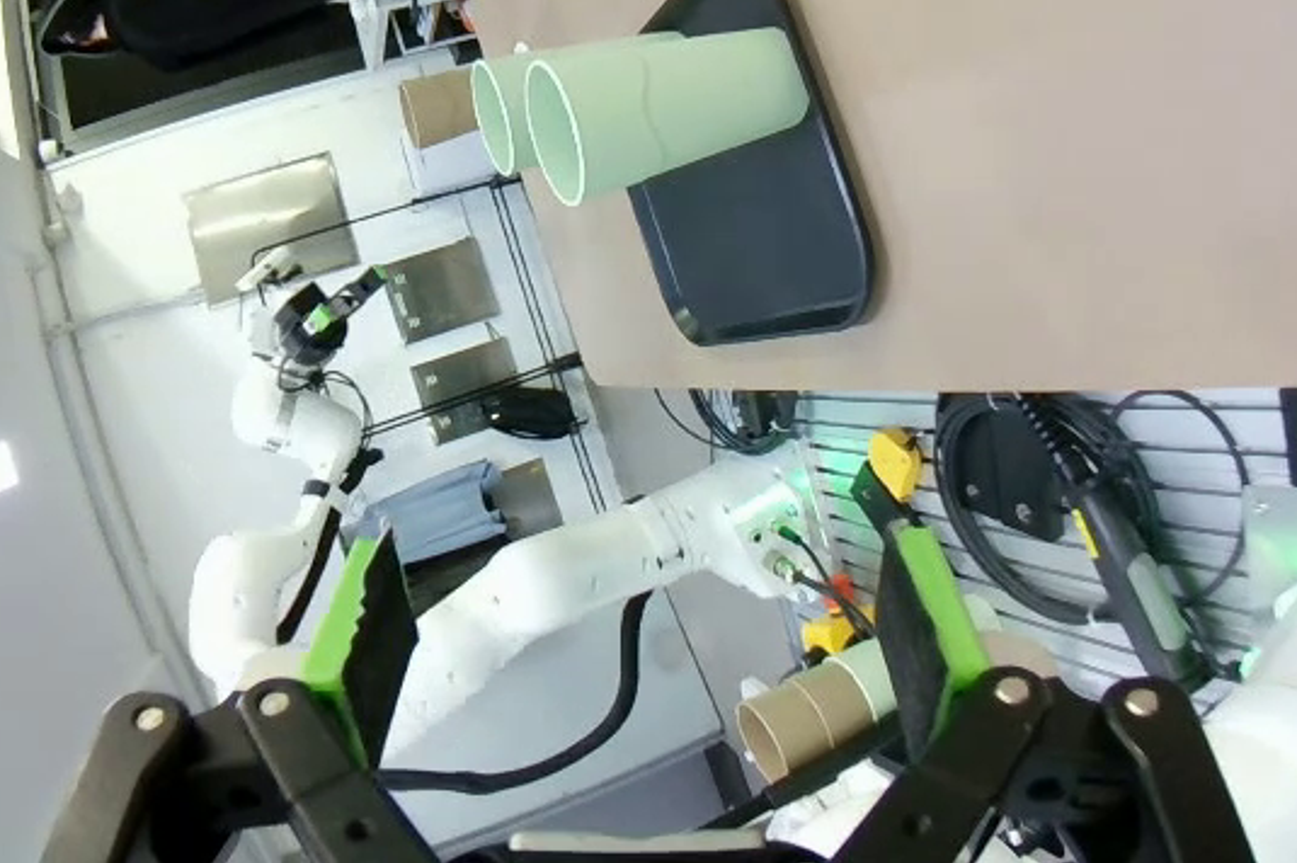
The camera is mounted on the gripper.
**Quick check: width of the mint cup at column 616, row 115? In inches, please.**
A grasp on the mint cup at column 616, row 115 requires a jaw opening of about 2.8 in.

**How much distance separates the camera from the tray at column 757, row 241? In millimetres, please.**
The z-distance from the camera to the tray at column 757, row 241 is 649 mm.

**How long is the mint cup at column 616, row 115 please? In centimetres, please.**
Based on the photo, the length of the mint cup at column 616, row 115 is estimated at 16.7 cm.

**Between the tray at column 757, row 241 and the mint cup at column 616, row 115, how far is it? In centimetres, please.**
The distance separating the mint cup at column 616, row 115 and the tray at column 757, row 241 is roughly 21.5 cm.

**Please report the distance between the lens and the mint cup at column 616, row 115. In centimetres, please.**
The mint cup at column 616, row 115 is at a depth of 46.9 cm.

